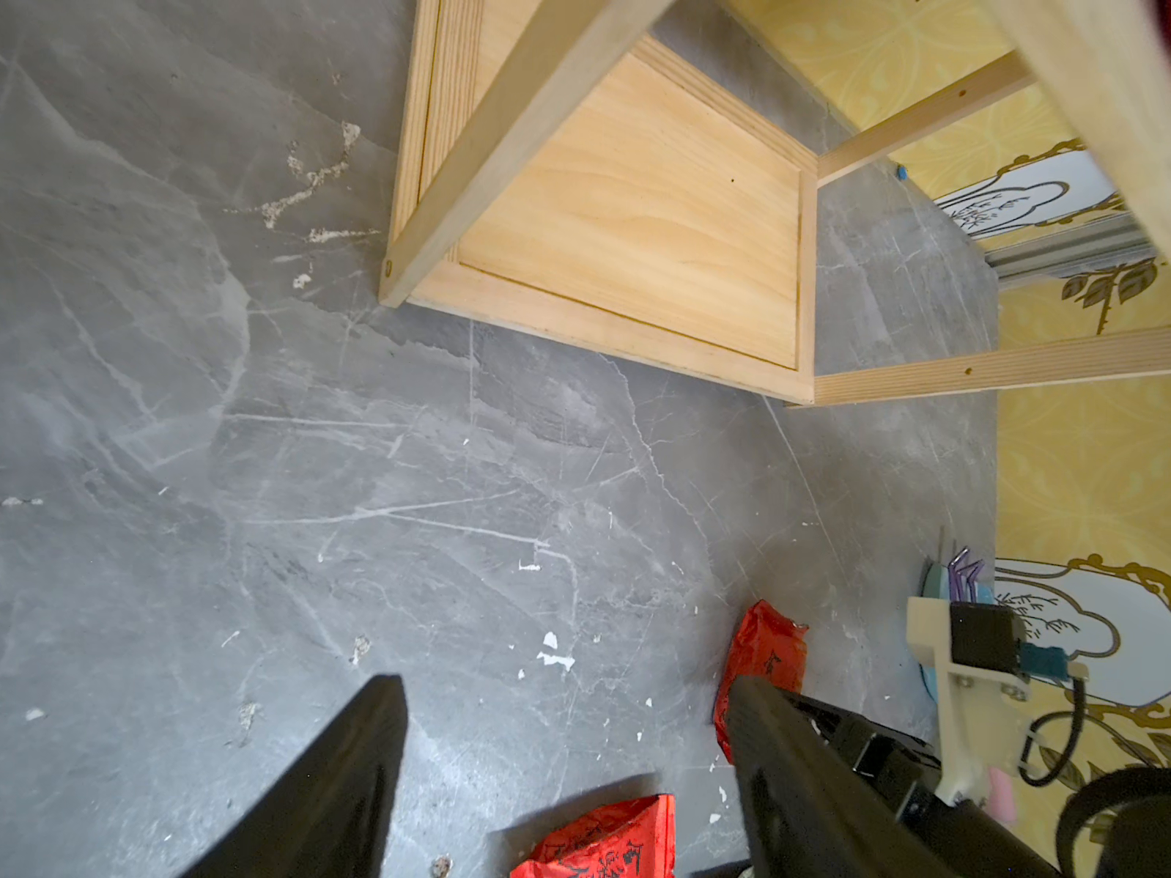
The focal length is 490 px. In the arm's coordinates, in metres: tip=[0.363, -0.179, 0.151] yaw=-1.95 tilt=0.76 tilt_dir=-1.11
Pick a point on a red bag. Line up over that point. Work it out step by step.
Red bag: pixel (616, 840)
Spot straight below the gripper: (384, 569)
Error right in the picture ≈ 0.113 m
Error up in the picture ≈ -0.138 m
Picture right, in the arm's axes = (cos(yaw), sin(yaw)) = (cos(-1.95), sin(-1.95)) = (-0.370, -0.929)
Picture up, in the arm's axes = (-sin(yaw), cos(yaw)) = (0.929, -0.370)
Move = error right · picture right + error up · picture up = 0.113 · (-0.370, -0.929) + (-0.138) · (0.929, -0.370) = (-0.170, -0.054) m
Target = tip + move = (0.363, -0.179) + (-0.170, -0.054) = (0.193, -0.233) m
Distance to move = √((-0.170)² + (-0.054)²) = 0.178 m
Lined up to begin with (within 0.02 m)? 0.178 ≥ 0.02, so no
